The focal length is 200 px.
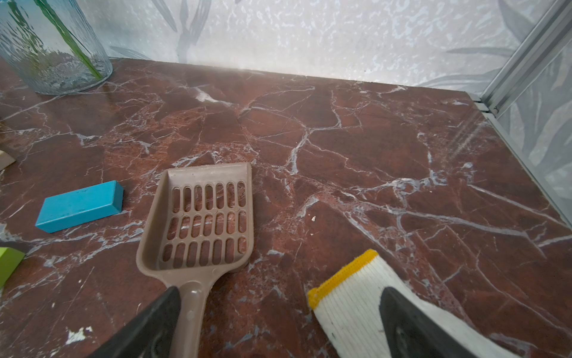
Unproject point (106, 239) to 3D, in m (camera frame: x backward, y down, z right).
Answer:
(-0.182, 0.051, -0.157)

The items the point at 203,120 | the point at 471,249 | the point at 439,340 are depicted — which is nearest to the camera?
the point at 439,340

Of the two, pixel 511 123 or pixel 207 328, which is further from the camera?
pixel 511 123

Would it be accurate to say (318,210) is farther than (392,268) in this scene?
Yes

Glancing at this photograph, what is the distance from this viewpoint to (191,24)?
1.235ft

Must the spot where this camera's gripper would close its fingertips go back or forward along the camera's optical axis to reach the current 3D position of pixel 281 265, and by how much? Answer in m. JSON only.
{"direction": "forward", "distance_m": 0.076}

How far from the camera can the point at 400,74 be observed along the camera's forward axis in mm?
375

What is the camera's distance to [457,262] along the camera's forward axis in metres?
0.176

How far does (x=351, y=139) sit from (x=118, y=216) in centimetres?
27.8

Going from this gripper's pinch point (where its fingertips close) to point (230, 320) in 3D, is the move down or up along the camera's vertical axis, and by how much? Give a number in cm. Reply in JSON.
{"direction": "down", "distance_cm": 4.5}

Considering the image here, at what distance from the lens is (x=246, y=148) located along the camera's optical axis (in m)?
0.258

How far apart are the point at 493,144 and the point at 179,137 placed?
42.2 cm

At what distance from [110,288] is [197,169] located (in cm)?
11.3

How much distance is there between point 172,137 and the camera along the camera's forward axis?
26.7 centimetres

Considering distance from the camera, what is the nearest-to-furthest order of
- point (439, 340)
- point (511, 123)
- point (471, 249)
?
point (439, 340)
point (471, 249)
point (511, 123)

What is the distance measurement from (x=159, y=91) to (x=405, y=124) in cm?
39.1

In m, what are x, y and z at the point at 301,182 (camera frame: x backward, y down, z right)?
(-0.226, 0.002, 0.024)

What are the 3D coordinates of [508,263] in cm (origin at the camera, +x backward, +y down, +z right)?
(-17.7, 6.9, 20.2)

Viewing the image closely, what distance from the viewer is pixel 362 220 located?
7.83 inches

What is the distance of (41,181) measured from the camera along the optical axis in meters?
0.221

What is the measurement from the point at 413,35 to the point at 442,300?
1.217ft

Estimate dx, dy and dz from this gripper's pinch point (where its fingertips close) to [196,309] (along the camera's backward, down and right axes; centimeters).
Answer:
(-3.8, 2.9, -5.6)

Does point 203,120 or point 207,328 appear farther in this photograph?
point 203,120

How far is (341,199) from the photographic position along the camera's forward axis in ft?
0.699

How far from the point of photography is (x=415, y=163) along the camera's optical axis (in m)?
0.247

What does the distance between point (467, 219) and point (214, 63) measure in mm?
468

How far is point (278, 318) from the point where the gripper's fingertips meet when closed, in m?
0.070
